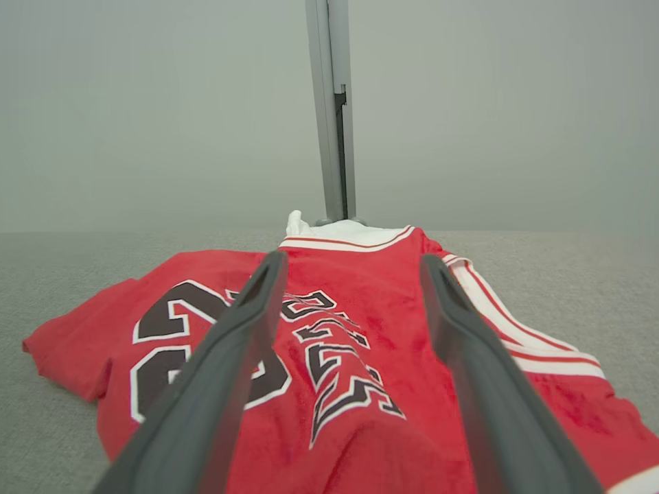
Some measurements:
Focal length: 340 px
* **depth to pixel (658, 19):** 43.5cm.
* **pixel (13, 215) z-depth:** 87.4cm.
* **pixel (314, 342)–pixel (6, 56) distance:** 88.5cm.
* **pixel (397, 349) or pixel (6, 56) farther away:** Pixel (6, 56).
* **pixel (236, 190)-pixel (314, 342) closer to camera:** Pixel (314, 342).
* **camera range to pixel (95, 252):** 41.5cm.
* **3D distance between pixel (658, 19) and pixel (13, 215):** 137.6cm.
